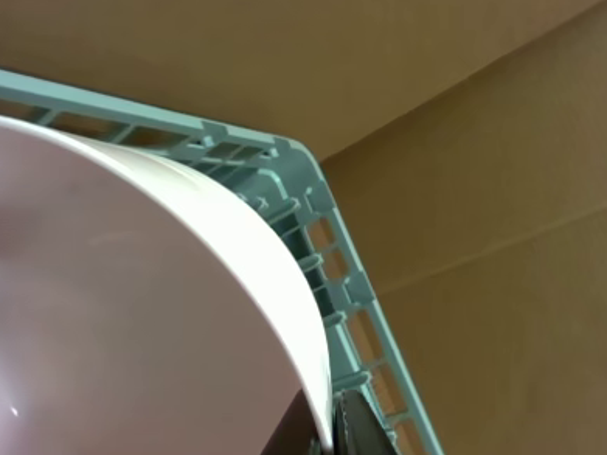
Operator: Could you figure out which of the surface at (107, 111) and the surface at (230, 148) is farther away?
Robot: surface at (230, 148)
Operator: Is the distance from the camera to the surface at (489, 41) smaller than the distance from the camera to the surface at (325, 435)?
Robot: no
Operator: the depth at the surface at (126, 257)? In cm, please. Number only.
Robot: 12.7
